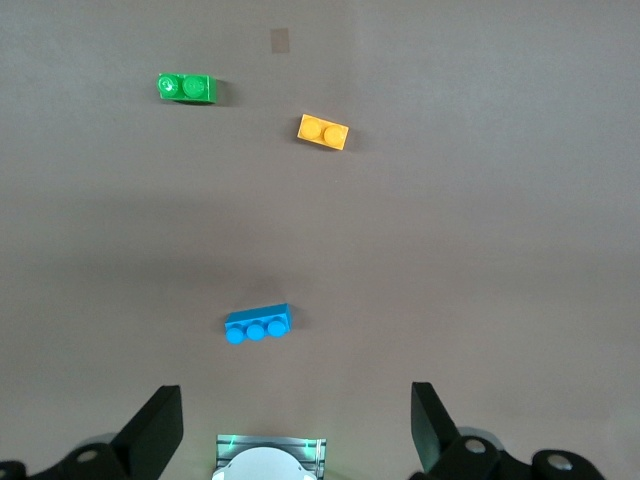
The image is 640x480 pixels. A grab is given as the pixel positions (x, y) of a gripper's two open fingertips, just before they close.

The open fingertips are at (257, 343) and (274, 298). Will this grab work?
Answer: Yes

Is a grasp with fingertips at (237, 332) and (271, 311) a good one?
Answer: No

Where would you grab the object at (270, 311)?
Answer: [[263, 298], [268, 345]]

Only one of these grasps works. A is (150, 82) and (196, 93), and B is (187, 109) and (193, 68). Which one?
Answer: B

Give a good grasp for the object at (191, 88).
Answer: [[189, 68], [190, 108]]

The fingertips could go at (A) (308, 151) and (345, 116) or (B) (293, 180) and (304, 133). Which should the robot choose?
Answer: A

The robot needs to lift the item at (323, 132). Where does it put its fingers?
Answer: [[317, 150], [327, 113]]

